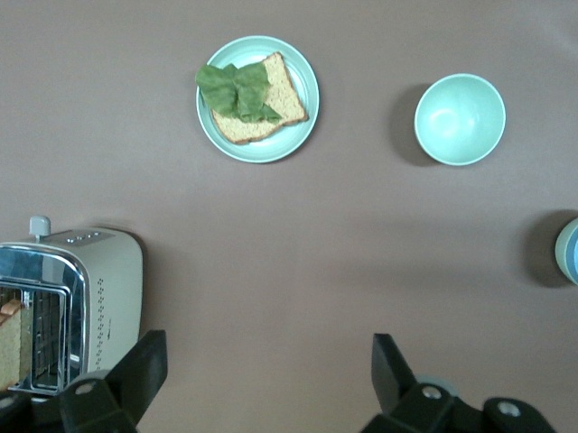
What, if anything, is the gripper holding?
The gripper does not appear to be holding anything.
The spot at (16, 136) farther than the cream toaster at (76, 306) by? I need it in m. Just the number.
0.156
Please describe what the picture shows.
The picture shows a grey-brown surface with a plate of bread and a green leaf, an empty turquoise bowl, a partly visible round item at the right edge, a toaster with bread in it at the left, and dark gripper parts along the bottom.
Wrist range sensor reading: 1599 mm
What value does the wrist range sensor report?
The wrist range sensor reports 1599 mm.
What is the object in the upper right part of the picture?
It is an empty light turquoise bowl.
